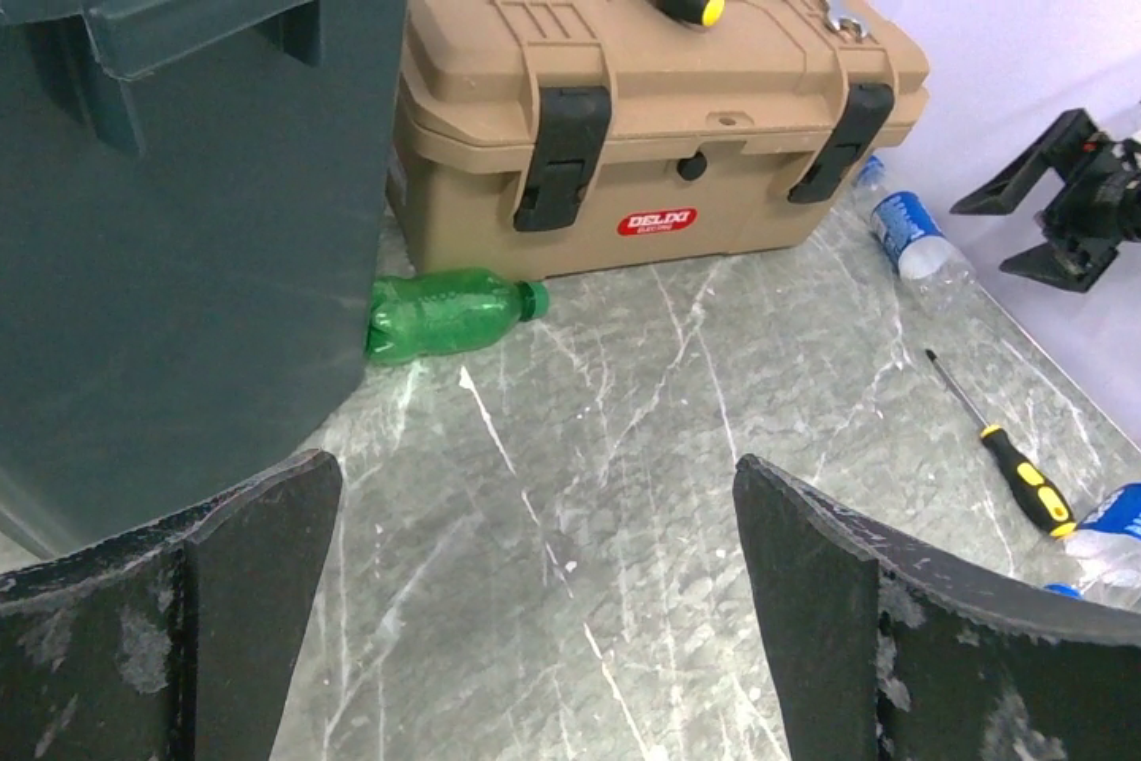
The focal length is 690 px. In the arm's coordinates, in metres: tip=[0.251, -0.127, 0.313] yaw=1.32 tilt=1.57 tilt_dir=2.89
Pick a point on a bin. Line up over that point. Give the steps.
Bin: pixel (141, 141)
Going straight down, the gripper lands at: (426, 746)
Gap right in the image ≈ -0.115 m
Gap up in the image ≈ 0.089 m
Image right, in the arm's axes = (cos(yaw), sin(yaw)) = (cos(1.32), sin(1.32)) = (0.248, 0.969)
Image up, in the arm's axes = (-sin(yaw), cos(yaw)) = (-0.969, 0.248)
Move = gap right × image right + gap up × image up = -0.115 × (0.248, 0.969) + 0.089 × (-0.969, 0.248) = (-0.115, -0.089) m
Target = tip + move = (0.251, -0.127) + (-0.115, -0.089) = (0.136, -0.216) m
Distance to move = √((-0.115)² + (-0.089)²) = 0.145 m
Lined up before the move (within 0.02 m)? 0.145 ≥ 0.02, so no
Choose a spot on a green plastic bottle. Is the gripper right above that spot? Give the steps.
Green plastic bottle: pixel (444, 313)
Going straight down, the gripper lands at: (426, 746)
Gap right in the image ≈ -0.028 m (measured in the arm's xy plane; from this camera angle, the point appears right of the landing spot)
Gap up in the image ≈ 0.275 m
Image right, in the arm's axes = (cos(yaw), sin(yaw)) = (cos(1.32), sin(1.32)) = (0.248, 0.969)
Image up, in the arm's axes = (-sin(yaw), cos(yaw)) = (-0.969, 0.248)
Move = gap right × image right + gap up × image up = -0.028 × (0.248, 0.969) + 0.275 × (-0.969, 0.248) = (-0.273, 0.041) m
Target = tip + move = (0.251, -0.127) + (-0.273, 0.041) = (-0.022, -0.086) m
Distance to move = √((-0.273)² + 0.041²) = 0.276 m
Lined up (within 0.02 m)? 0.276 ≥ 0.02, so no
